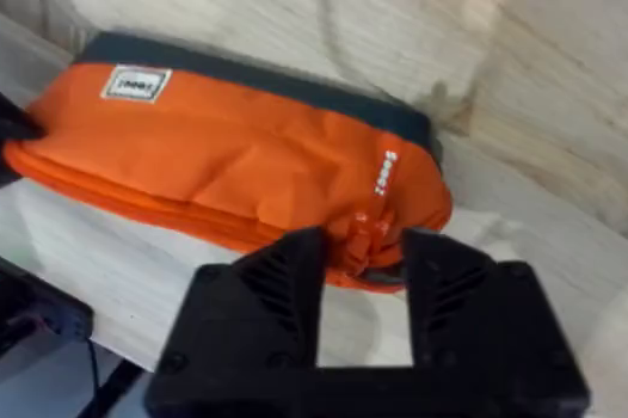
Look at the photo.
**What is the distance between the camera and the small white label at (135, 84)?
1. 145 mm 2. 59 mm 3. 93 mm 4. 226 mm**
4. 226 mm

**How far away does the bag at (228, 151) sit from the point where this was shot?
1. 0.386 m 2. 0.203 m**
2. 0.203 m

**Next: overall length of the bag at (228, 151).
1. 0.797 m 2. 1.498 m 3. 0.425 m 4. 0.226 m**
4. 0.226 m

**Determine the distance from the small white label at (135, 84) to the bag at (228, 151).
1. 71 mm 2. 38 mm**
1. 71 mm

